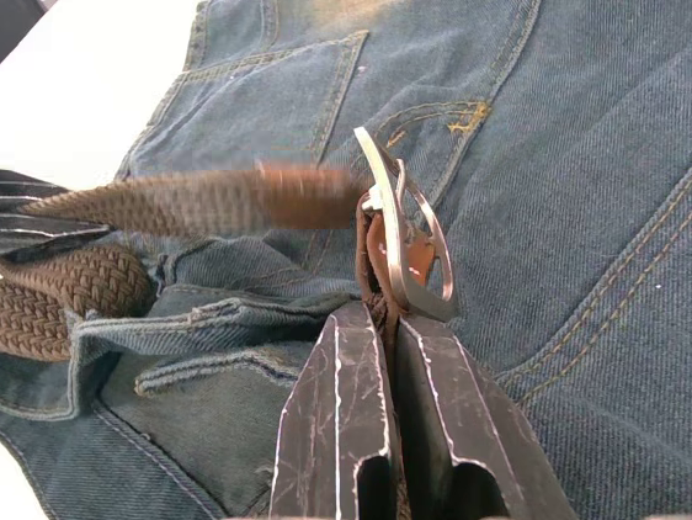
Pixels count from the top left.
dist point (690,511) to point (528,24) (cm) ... 17.9
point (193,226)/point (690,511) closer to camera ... point (690,511)
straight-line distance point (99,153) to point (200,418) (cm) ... 23.5
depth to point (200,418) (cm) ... 16.8
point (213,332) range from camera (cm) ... 15.4
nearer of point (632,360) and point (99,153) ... point (632,360)
